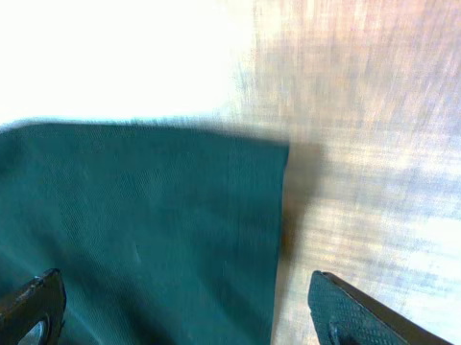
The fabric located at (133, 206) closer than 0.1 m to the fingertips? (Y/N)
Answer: Y
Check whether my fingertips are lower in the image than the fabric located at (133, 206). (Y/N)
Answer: Y
